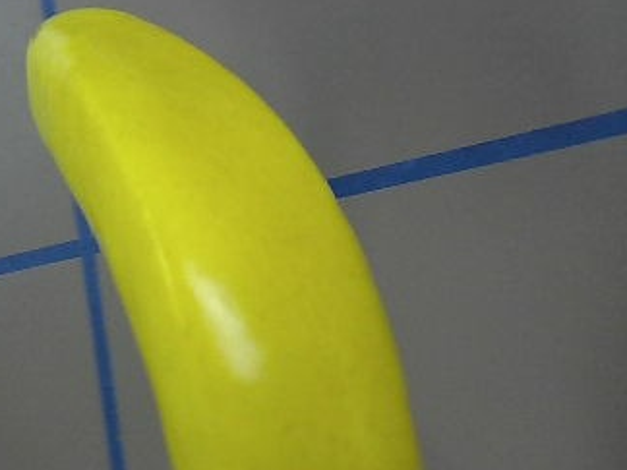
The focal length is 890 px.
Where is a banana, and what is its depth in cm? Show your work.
Position in the image: (238, 269)
Edges: (142, 352), (369, 275)
Apparent size = sqrt((369 - 142)**2 + (352 - 275)**2) = 240 px
Actual size ~ 3.7 cm
Distance = focal length * actual size / apparent size = 890 * 3.7 / 240 = 13.7 cm
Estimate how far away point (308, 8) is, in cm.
43.5
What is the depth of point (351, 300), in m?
0.13
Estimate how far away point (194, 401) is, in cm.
12.7
